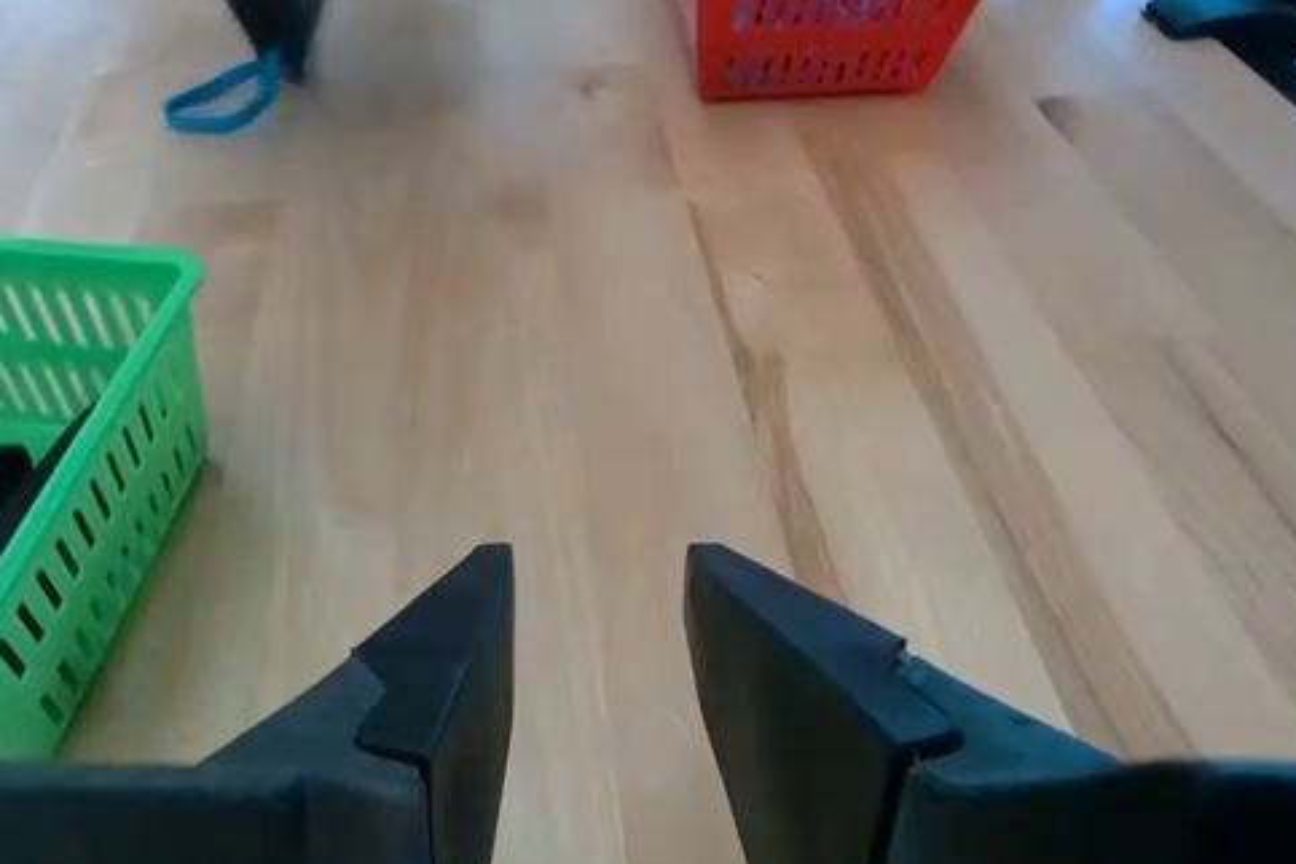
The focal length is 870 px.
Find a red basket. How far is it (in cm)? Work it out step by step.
Position in the image: (803, 22)
Opposite edges: (685, 26), (964, 26)
Span in pixels = 964 - 685 = 279 px
Physical span: about 9.8 cm
Distance from the camera = focal length * physical span / span in pixels = 870 * 9.8 / 279 = 30.6 cm
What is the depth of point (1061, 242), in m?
0.272
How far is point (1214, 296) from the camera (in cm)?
25.3
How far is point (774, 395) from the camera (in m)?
0.236
